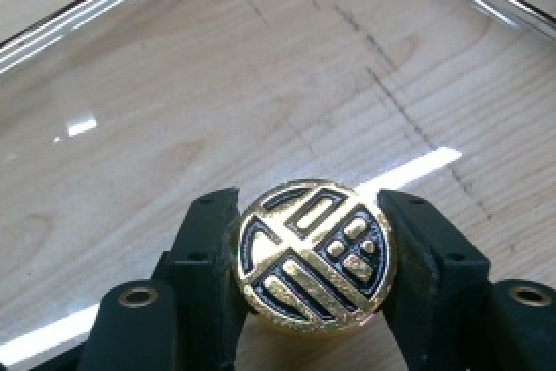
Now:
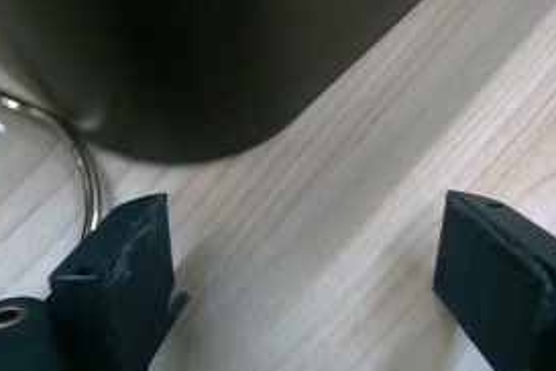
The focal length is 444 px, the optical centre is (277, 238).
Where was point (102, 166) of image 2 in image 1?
out of view
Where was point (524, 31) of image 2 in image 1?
out of view
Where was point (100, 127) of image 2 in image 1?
out of view
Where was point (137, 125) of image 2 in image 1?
out of view
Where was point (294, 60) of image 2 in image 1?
out of view
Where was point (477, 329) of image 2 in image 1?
on the gripper
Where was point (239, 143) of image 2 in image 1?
out of view
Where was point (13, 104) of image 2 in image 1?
out of view
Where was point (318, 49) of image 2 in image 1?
out of view
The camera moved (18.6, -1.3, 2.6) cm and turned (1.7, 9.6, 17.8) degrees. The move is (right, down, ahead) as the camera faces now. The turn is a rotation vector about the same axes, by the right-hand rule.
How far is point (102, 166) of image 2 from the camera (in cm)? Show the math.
Match in image 1: out of view, so can't triangulate
Depth ≈ 11.7 cm
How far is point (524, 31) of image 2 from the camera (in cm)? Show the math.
Match in image 1: out of view, so can't triangulate
Depth ≈ 13.8 cm
